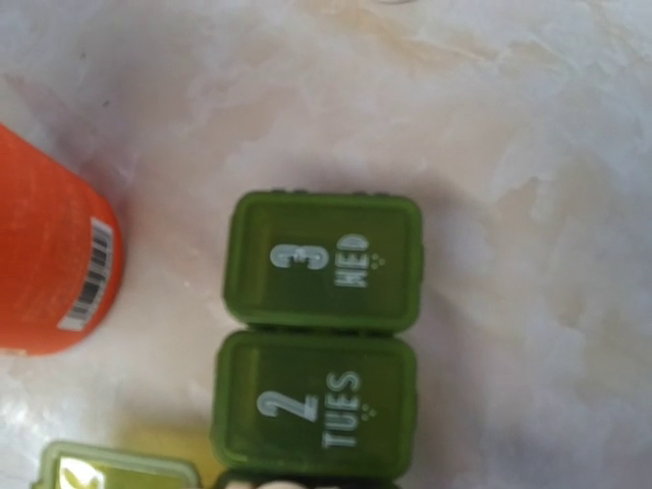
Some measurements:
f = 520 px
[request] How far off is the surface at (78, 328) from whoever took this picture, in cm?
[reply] I'd estimate 12.3 cm.
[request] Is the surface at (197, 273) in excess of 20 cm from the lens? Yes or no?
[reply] no
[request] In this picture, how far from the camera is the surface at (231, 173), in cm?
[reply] About 14.0 cm from the camera.
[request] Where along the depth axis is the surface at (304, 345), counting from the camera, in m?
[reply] It's about 0.103 m away.
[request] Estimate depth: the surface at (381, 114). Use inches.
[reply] It's 5.5 in away.
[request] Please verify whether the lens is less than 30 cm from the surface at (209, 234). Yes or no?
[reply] yes
